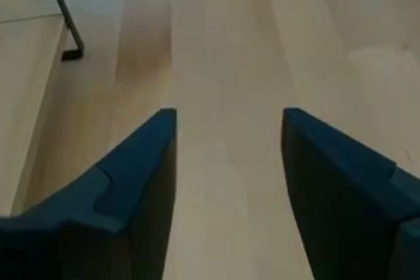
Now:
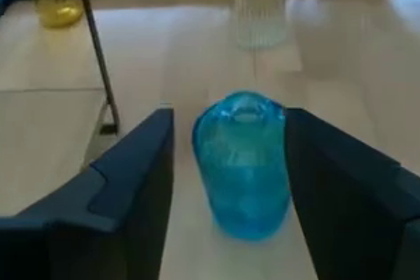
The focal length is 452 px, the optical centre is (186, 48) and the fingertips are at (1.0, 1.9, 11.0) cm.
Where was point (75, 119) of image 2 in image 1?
[35, 46]
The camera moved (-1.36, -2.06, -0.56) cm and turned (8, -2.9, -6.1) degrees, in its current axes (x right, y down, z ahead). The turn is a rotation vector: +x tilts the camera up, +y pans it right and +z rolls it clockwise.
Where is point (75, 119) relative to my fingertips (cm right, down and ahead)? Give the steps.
In image 1: (35, 46)
Lens distortion: small
Corrected for the turn = (35, 46) rotated by (-8, 2.9, 6.1) degrees = (57, 94)
Shift in y = 94 - 119 = -25 px
Pixels from centre = 94 - 48 = 46 px
Depth = (focal length * move down - pixels from centre * move ahead) / shift = (452 * (-2.06) - 46 * (-0.56)) / (-25) = (-931.12 - (-25.76)) / (-25) = -905.36 / (-25) = 36.2 cm
Right of the camera = (x - centre x) * depth / focal length = (75 - 186) * 36.2 / 452 = -8.9 cm
Down from the camera = (y - centre y) * depth / focal length = (119 - 48) * 36.2 / 452 = 5.7 cm
From the fingertips = (right, down, depth) - fingertips = (-8.9, 5.7, 36.2) - (1.0, 1.9, 11.0) = (-9.9, 3.8, 25.2) cm
Between the fingers? no
